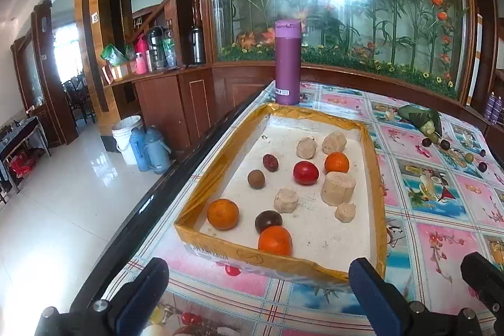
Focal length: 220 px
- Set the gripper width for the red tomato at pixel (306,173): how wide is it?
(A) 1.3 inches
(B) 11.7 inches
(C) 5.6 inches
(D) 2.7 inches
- A
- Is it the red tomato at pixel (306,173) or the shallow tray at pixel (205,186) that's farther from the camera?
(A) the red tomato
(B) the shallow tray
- A
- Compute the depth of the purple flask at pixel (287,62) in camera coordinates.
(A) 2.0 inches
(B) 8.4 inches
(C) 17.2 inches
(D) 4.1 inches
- C
